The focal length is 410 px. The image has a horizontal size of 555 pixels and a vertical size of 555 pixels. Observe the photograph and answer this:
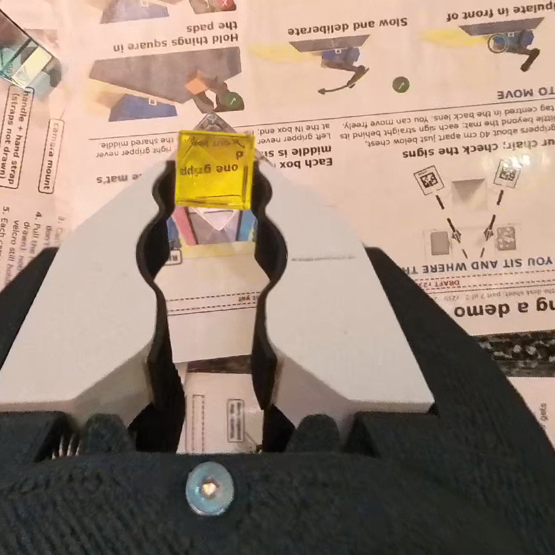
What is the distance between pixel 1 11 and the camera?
177 mm

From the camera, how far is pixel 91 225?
0.313ft

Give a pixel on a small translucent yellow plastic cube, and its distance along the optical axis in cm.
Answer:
(213, 171), 13.7 cm

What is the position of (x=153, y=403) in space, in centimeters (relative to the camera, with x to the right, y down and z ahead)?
(-6.8, 6.3, 22.4)

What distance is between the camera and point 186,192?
136 millimetres

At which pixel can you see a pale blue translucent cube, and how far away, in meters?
(15, 56), 0.180 meters

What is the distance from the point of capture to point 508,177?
228mm

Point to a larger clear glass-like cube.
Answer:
(212,230)

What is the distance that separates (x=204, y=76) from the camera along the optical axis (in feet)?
0.649

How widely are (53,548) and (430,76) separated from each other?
0.776 ft

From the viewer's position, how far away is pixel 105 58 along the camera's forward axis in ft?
0.620

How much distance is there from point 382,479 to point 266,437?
0.609ft

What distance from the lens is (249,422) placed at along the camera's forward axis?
234mm

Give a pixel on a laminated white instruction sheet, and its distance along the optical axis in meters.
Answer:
[415, 51], 0.209 meters

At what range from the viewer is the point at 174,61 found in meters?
0.194

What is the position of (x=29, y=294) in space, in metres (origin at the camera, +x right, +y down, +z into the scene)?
(-0.050, 0.003, 0.077)
